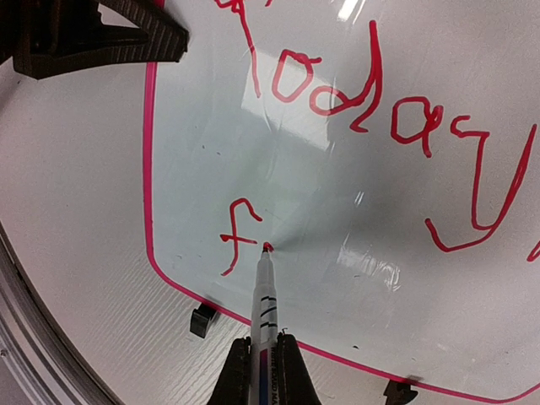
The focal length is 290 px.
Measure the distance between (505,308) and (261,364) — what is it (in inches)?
5.77

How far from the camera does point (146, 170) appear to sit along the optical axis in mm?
162

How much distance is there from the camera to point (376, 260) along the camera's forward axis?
0.136 meters

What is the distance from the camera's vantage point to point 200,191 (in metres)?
0.154

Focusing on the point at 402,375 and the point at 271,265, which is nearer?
the point at 271,265

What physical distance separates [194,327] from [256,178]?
0.428ft

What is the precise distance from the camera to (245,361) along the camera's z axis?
0.077 m

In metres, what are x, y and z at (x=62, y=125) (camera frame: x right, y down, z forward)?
(-0.247, -0.093, 0.290)

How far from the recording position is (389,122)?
0.104 m

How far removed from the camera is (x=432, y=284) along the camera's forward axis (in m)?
0.131

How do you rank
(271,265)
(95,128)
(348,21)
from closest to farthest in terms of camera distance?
(348,21) < (271,265) < (95,128)

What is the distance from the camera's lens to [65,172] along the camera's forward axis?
0.275 metres

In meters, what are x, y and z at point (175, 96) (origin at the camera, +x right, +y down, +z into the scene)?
(-0.043, -0.051, 0.131)

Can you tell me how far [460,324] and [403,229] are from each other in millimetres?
81

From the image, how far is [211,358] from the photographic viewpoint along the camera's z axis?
0.220m

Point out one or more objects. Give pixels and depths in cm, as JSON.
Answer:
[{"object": "pen", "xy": [262, 295], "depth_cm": 11.4}]

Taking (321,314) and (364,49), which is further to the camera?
(321,314)

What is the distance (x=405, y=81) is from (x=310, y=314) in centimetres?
14.2
